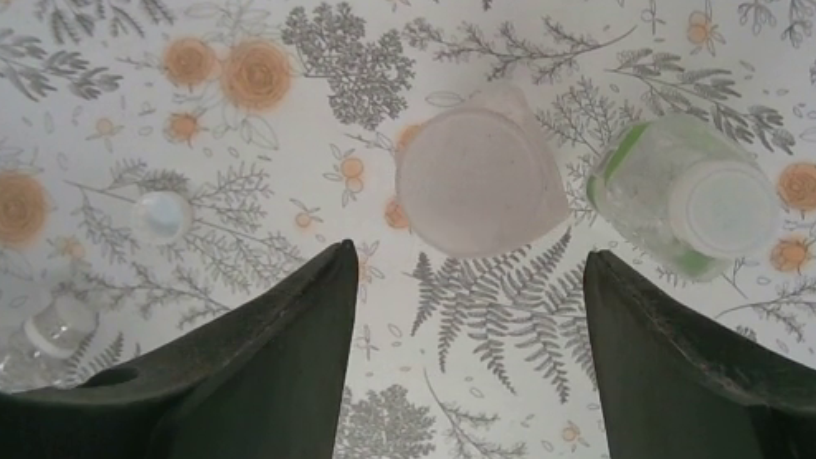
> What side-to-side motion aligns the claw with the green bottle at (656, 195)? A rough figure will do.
7 cm right
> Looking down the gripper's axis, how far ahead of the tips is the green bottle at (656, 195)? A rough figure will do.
6 cm
